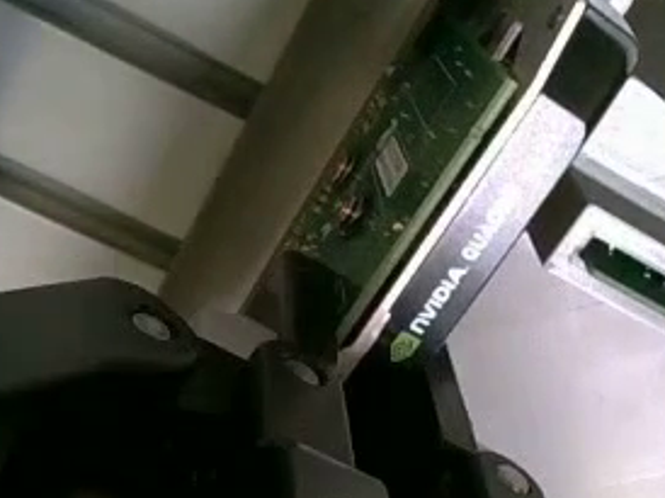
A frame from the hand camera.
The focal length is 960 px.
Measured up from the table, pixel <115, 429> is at 0.107 m.
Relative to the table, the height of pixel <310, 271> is 0.055 m.
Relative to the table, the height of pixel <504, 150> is 0.076 m.
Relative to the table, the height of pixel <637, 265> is 0.023 m.
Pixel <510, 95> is 0.074 m above the table.
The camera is 0.197 m above the table.
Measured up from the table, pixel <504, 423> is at 0.000 m.
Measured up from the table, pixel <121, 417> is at 0.106 m.
